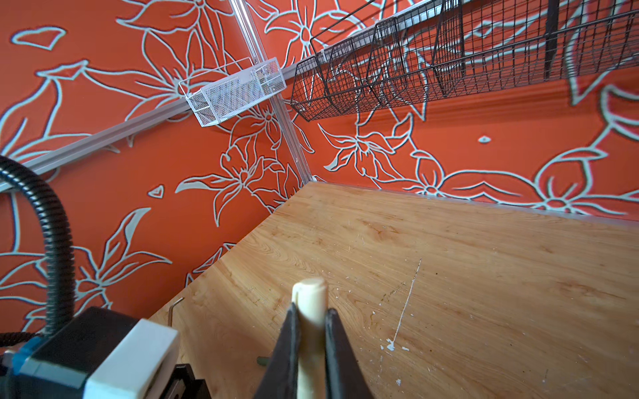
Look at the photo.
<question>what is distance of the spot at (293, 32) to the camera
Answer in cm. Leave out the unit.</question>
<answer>64.9</answer>
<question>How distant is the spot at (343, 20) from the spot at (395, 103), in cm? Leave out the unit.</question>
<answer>22.1</answer>
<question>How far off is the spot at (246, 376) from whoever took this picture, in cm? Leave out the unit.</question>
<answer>38.8</answer>
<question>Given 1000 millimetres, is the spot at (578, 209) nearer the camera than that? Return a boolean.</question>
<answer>True</answer>
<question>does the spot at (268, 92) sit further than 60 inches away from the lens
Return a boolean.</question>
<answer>False</answer>
